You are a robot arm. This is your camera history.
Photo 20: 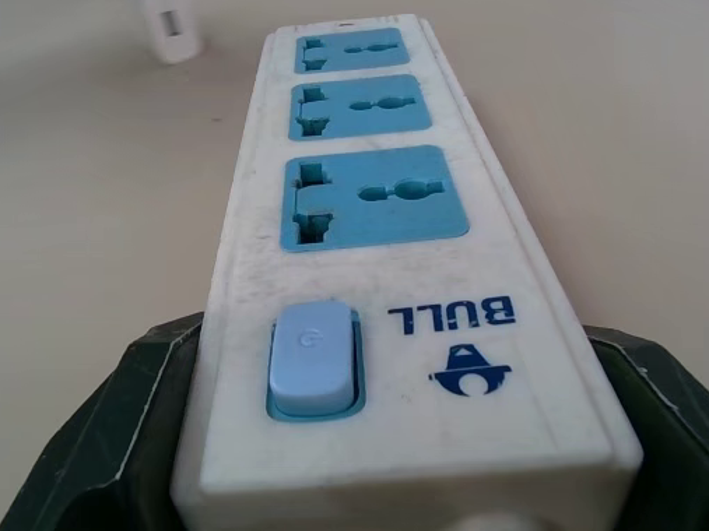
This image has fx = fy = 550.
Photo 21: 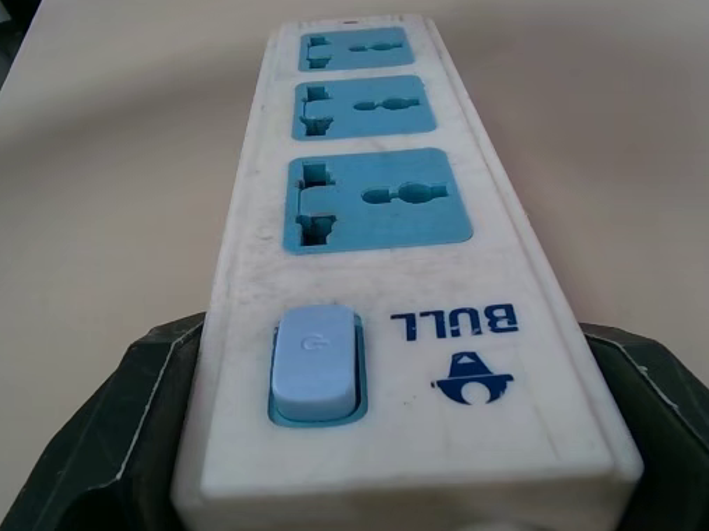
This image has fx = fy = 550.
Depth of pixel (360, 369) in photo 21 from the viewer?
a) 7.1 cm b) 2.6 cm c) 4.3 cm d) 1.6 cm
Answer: a)
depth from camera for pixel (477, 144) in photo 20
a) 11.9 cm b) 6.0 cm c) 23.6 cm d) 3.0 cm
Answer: a)
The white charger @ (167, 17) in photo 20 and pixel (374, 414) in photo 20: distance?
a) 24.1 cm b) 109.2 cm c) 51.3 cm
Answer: a)
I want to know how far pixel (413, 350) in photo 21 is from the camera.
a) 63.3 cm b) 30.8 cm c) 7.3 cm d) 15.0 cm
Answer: c)
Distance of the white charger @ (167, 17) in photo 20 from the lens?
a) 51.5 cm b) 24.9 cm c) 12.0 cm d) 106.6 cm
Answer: b)
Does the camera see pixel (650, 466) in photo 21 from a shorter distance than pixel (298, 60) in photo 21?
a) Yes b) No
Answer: a)
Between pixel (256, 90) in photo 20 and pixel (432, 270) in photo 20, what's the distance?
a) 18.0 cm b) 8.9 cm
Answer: b)
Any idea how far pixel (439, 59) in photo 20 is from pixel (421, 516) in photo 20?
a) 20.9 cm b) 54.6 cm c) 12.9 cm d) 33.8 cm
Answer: c)
